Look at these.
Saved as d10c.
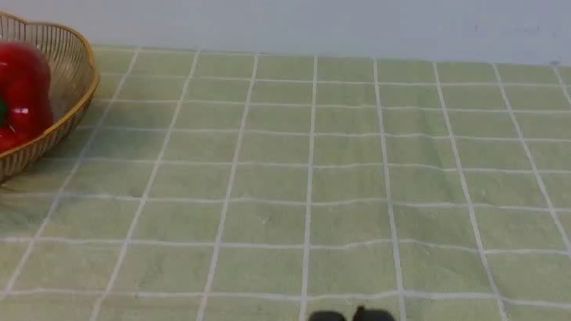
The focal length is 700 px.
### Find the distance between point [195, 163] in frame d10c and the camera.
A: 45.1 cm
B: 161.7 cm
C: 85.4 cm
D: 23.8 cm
A

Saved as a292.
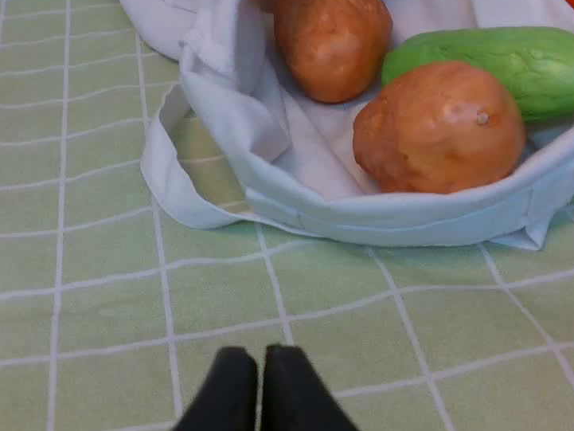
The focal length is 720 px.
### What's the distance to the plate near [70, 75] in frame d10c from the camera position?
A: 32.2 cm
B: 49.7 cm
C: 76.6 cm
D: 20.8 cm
B

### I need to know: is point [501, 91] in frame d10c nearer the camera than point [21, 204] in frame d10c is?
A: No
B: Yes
A

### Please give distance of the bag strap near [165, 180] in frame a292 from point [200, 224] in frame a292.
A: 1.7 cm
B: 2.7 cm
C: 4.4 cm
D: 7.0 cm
B

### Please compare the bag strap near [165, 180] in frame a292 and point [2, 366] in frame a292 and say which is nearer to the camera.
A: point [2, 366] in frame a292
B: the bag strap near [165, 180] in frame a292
A

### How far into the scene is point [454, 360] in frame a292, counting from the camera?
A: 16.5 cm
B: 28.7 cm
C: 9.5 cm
B

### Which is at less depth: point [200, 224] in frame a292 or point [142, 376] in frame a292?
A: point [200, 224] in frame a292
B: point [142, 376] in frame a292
B

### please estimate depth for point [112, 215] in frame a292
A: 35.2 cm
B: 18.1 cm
A

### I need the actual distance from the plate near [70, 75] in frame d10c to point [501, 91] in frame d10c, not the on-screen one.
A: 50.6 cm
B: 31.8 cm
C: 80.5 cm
B

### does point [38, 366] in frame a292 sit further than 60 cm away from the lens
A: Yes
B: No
B

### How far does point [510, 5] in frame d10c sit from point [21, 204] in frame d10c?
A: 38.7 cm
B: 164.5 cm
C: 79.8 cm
A

